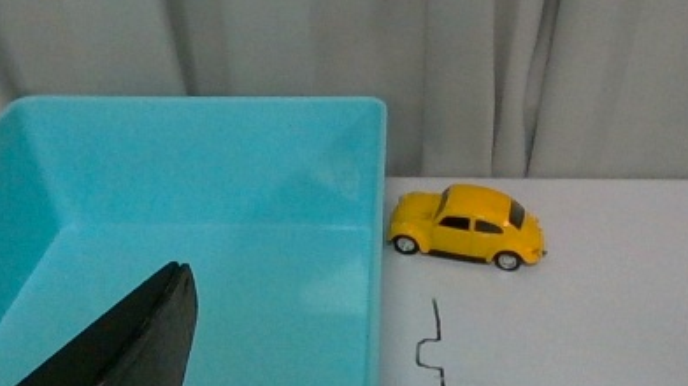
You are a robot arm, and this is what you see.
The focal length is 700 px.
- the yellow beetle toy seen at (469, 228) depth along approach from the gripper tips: 28.2 cm
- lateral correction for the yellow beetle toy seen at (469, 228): right: 3.5 cm
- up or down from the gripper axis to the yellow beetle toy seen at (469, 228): down
